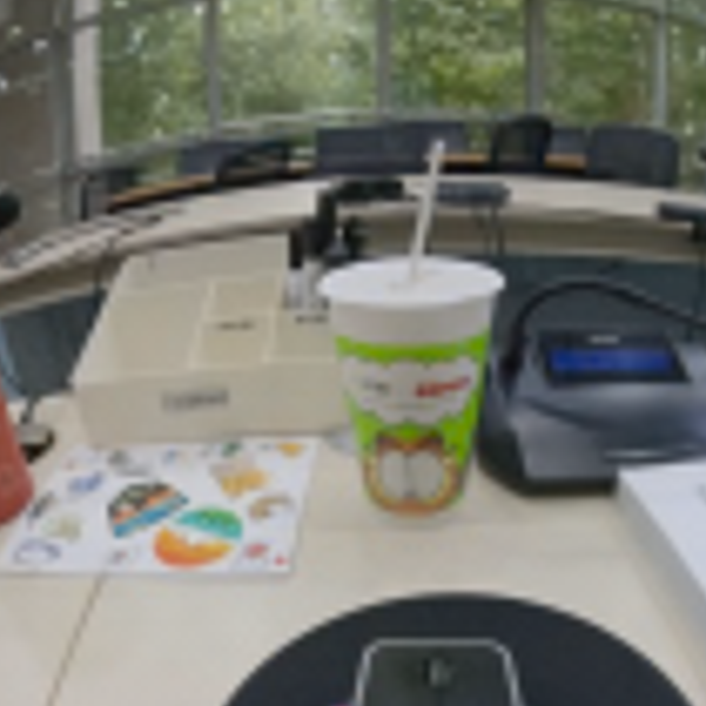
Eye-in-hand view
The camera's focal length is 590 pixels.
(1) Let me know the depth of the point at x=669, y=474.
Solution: Its depth is about 312 mm.
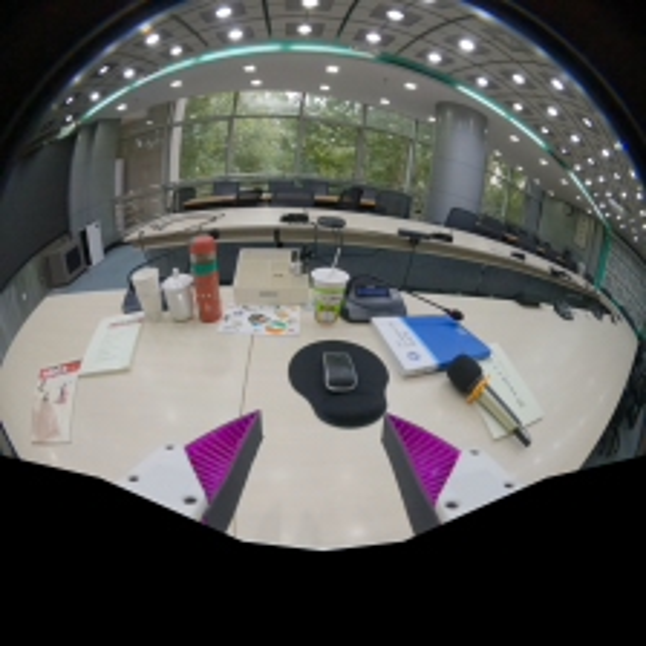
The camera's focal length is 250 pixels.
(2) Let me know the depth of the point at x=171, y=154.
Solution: Its depth is about 3600 mm.
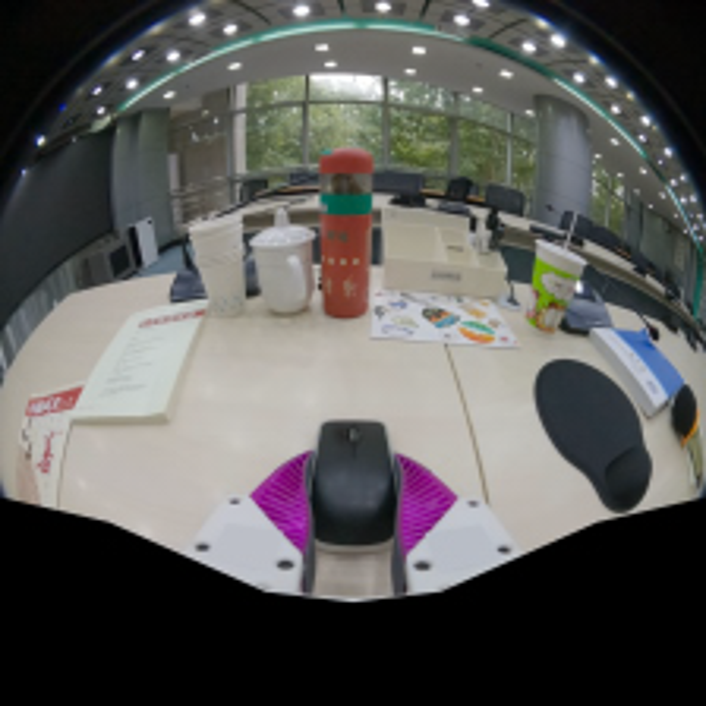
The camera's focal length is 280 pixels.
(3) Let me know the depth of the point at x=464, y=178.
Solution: Its depth is about 2210 mm.
